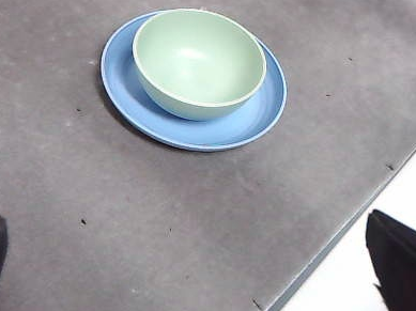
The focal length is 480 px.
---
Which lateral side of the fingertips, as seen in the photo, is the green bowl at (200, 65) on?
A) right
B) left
A)
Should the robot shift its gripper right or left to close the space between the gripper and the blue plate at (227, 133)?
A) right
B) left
A)
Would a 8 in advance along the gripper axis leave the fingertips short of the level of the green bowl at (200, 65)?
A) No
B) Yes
B)
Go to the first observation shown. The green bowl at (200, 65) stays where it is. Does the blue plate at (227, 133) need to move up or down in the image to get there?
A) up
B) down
A)
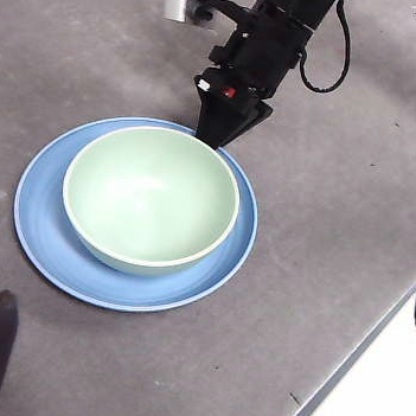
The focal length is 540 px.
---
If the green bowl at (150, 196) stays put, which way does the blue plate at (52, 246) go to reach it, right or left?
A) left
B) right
B)
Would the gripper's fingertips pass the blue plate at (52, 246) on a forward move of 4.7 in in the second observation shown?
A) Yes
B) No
B)
